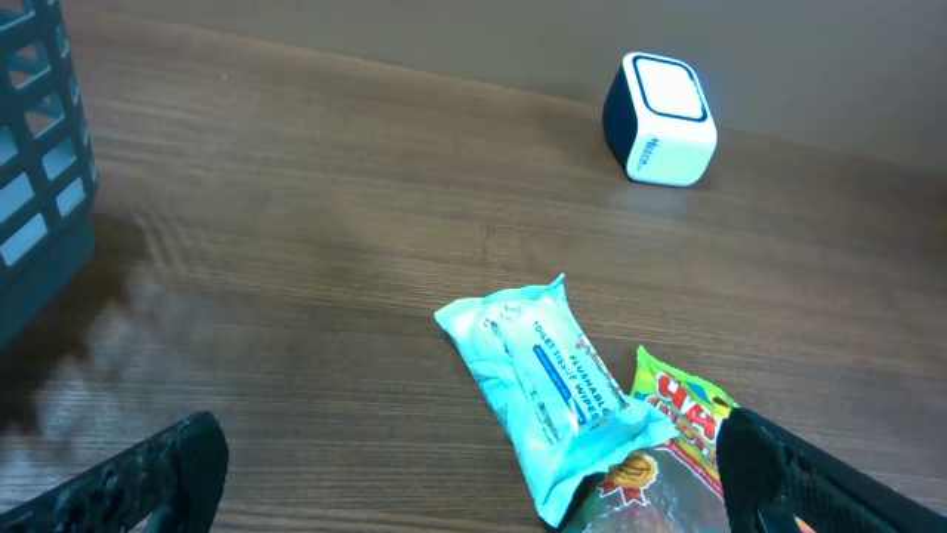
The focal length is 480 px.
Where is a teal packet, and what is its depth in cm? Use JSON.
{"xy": [577, 424], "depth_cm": 22.0}
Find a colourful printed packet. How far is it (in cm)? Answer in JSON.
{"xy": [659, 493], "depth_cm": 21.6}
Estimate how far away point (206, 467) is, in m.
0.09
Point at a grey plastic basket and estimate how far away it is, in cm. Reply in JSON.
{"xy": [48, 168], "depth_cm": 21.7}
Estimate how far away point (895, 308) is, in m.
0.42
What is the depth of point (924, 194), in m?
0.63
